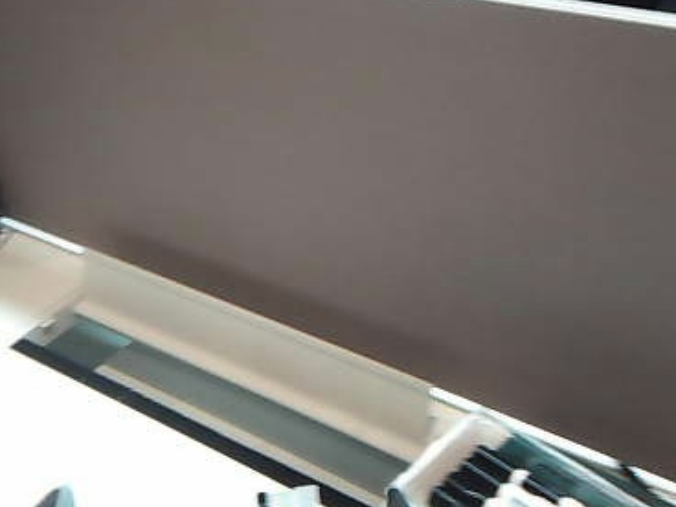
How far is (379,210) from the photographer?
626mm

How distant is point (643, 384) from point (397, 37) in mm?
287

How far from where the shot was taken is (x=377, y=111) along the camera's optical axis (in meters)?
0.583

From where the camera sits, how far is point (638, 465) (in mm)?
622

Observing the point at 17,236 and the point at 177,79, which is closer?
the point at 177,79

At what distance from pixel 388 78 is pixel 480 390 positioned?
257mm

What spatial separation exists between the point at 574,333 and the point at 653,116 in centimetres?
17.1

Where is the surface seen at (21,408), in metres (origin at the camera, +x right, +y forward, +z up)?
(-0.260, 0.692, -0.127)

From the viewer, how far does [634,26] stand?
0.468m

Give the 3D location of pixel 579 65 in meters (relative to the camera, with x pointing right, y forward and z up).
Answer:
(0.143, 0.494, 0.112)

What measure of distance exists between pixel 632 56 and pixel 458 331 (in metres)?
0.252

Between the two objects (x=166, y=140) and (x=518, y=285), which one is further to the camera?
(x=166, y=140)

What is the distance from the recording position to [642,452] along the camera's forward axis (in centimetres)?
61.5

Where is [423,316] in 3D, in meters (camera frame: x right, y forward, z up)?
(0.066, 0.656, -0.049)

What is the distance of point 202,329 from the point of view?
29.37 inches

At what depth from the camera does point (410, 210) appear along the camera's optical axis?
0.611 metres

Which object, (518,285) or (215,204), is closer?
(518,285)

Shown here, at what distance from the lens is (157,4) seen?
63.9 cm

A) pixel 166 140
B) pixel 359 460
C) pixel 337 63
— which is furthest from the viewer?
pixel 166 140

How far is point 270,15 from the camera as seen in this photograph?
58.8cm

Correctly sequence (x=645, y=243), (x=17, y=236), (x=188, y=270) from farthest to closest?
(x=17, y=236) → (x=188, y=270) → (x=645, y=243)

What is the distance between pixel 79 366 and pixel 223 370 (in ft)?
0.412

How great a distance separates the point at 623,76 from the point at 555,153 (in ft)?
0.219
